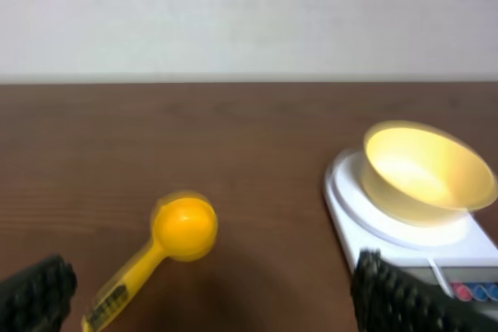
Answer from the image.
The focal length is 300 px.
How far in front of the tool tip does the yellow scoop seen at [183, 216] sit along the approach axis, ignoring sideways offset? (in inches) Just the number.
7.4
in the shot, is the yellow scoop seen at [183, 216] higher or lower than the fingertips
higher
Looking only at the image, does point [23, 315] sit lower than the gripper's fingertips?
yep
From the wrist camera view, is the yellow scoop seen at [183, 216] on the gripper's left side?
yep
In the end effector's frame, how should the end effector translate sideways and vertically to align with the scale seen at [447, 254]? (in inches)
8.8 to the right, then 5.1 down
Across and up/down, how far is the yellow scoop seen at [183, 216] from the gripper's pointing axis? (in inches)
1.3 to the left, then 4.4 down
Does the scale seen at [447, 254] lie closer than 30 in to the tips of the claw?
yep
